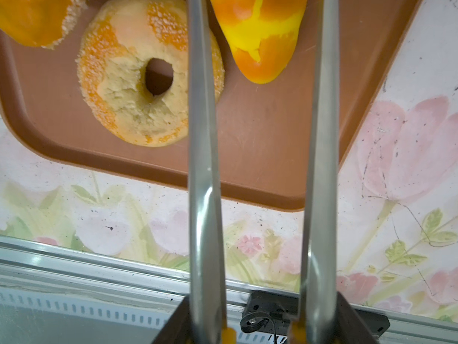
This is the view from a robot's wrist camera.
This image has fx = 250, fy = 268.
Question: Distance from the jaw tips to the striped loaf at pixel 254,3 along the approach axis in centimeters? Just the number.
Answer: 8.8

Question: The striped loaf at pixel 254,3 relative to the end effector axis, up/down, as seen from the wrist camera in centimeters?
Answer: up 9.9

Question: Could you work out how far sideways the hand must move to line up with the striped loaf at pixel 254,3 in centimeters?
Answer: left 0.4

